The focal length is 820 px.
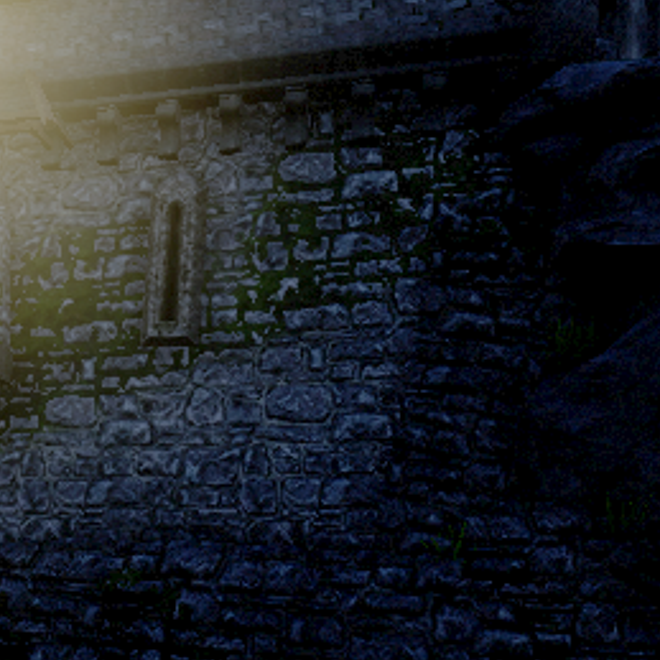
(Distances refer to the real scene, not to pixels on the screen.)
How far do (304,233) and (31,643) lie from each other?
7.19 metres

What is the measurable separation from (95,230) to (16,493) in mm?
4330

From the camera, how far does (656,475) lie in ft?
32.0

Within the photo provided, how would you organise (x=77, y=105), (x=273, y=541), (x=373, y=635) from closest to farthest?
1. (x=373, y=635)
2. (x=273, y=541)
3. (x=77, y=105)

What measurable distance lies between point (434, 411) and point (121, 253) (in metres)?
5.41

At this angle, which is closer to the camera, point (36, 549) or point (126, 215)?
point (36, 549)

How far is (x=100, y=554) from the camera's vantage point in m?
11.1

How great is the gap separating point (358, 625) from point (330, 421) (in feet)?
9.37

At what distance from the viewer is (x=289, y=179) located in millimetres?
12824

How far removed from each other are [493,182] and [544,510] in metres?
4.70

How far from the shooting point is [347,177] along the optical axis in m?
12.7

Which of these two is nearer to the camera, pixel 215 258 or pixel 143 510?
pixel 143 510

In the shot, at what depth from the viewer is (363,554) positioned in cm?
1088

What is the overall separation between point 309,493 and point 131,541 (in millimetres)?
2707

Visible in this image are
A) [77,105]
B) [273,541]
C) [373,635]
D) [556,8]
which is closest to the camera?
[373,635]

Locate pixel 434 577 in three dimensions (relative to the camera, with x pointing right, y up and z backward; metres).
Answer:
(1.33, -3.20, -10.40)

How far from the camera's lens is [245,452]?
11.6m

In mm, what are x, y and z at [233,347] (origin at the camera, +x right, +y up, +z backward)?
(-1456, -300, -12086)

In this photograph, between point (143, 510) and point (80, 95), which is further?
point (80, 95)

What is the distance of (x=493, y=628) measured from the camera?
10.0 m

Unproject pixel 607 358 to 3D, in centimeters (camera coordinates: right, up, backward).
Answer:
(334, -43, -1073)

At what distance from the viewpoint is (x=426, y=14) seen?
12910 millimetres

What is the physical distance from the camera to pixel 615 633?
31.9 ft
